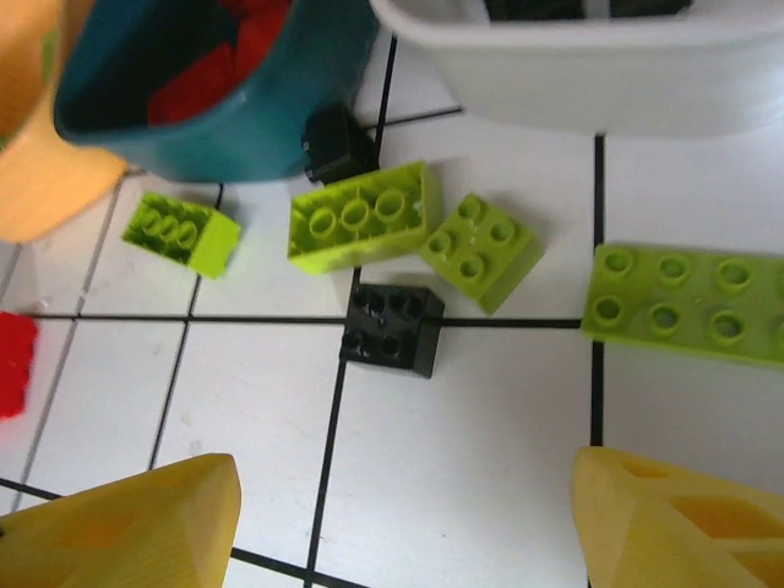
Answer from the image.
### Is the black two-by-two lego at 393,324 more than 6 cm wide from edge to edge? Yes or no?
no

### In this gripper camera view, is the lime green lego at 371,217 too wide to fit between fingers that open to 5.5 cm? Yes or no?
no

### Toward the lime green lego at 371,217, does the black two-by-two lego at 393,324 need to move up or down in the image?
up

